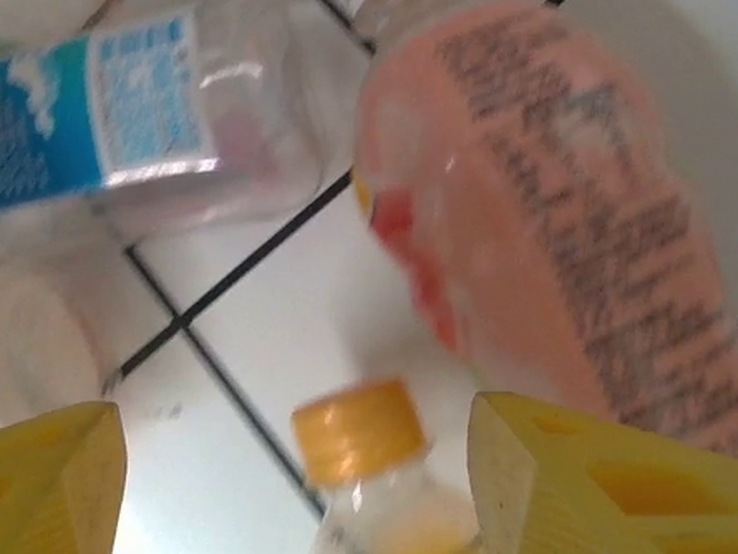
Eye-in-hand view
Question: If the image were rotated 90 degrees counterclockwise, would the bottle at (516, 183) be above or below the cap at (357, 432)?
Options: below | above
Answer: above

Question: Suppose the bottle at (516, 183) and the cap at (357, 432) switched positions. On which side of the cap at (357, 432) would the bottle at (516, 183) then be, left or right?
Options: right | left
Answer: left

